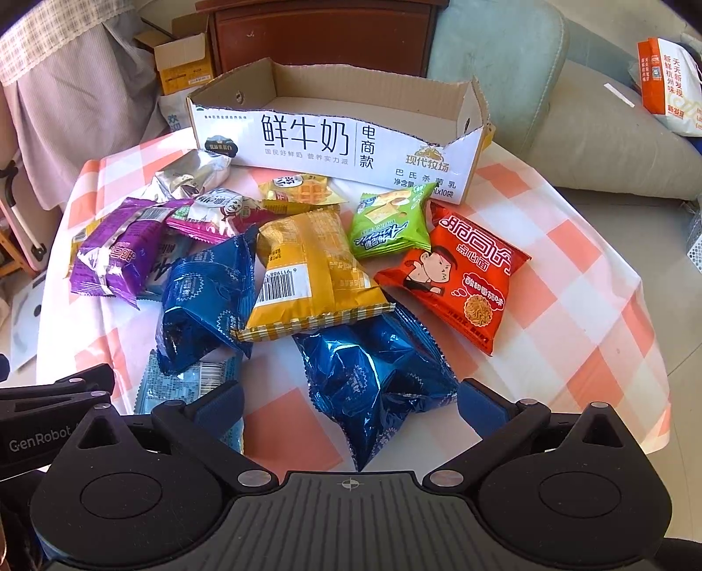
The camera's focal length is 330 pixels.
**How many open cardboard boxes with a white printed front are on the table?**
There is one.

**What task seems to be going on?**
Picking up snack packets, perhaps to box them

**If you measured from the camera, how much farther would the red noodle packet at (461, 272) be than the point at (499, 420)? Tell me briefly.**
12.6 centimetres behind.

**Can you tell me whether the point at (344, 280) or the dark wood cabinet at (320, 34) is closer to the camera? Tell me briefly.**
The point at (344, 280), I think.

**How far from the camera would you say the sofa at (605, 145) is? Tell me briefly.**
48.8 centimetres.

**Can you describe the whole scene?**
A black robotic gripper reaches toward a table with a pink and white checked cloth, where colorful snack packets are piled in front of an open cardboard box. Behind the table are a dark reddish wooden piece of furniture and a grey-green sofa. A person in a light purple garment is at the upper left.

